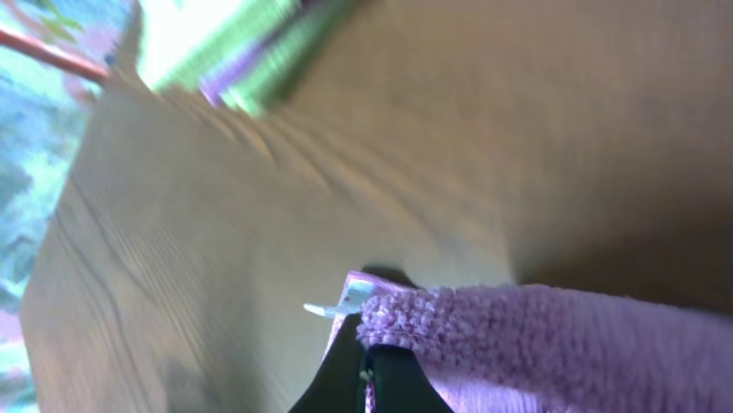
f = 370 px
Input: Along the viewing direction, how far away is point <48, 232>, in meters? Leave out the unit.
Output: 0.640
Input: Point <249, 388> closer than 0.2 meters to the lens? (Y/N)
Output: N
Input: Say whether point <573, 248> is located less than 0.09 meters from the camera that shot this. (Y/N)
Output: N
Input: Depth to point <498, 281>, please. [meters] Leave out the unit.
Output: 0.178
